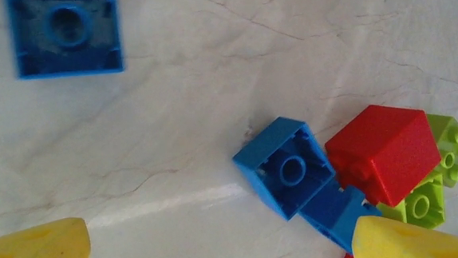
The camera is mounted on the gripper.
relative to the blue lego @ (61, 10), is the blue brick @ (333, 212) left or right in the picture?
a: right b: left
a
in terms of distance from the camera, is the blue lego @ (61, 10) farther or closer than the blue brick @ (333, 212)?
a: farther b: closer
b
Ignoring left and right, is the blue brick @ (333, 212) up or down from the blue lego @ (61, 10) in the picture?
a: down b: up
a
